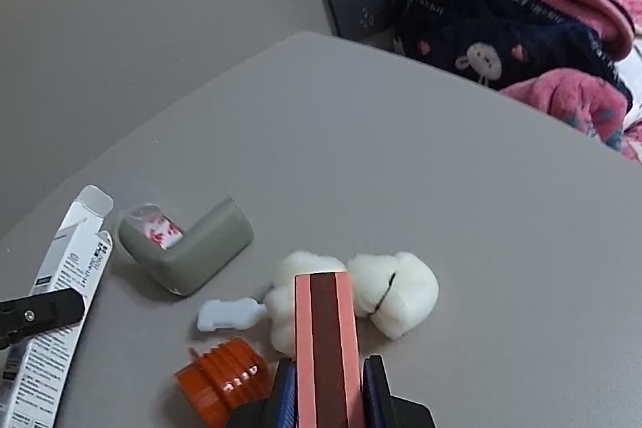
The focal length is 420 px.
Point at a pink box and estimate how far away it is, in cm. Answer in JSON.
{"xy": [328, 375], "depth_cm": 11.1}
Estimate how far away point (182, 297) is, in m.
0.229
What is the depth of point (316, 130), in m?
0.291
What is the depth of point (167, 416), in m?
0.185
